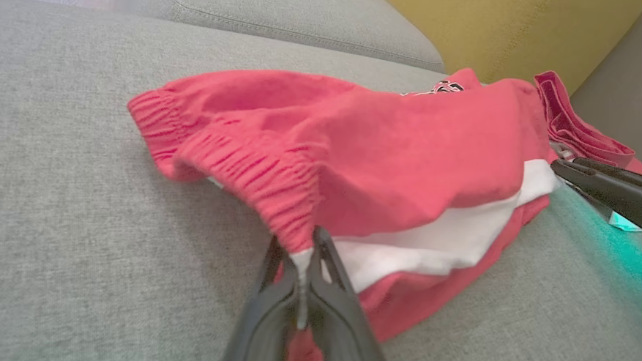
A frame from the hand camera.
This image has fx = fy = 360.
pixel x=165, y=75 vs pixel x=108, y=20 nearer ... pixel x=165, y=75
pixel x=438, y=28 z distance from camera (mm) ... 811
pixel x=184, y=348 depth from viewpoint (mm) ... 112
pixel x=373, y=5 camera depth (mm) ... 730
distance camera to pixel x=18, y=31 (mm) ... 215
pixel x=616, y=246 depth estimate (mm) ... 281
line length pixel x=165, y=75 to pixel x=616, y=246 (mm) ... 353
